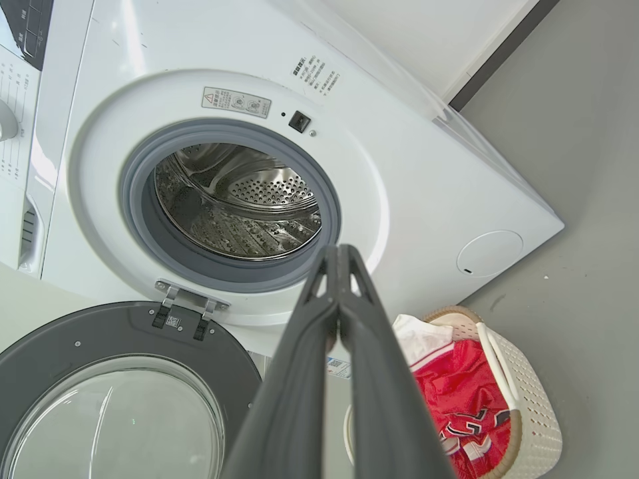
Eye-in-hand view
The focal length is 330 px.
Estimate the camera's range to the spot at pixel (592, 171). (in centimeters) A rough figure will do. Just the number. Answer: 56
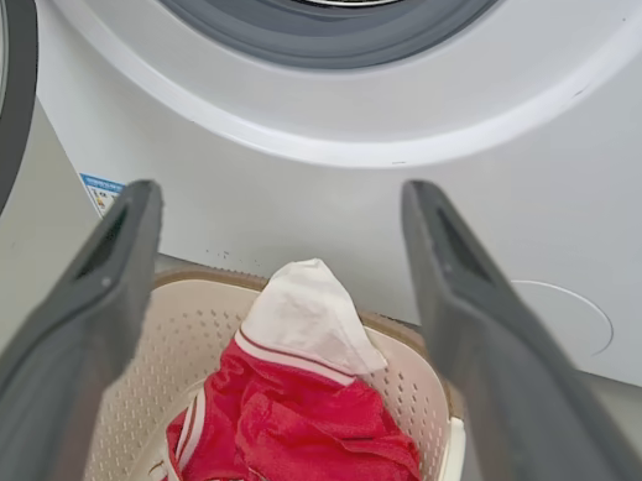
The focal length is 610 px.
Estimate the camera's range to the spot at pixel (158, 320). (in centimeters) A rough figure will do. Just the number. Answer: 55
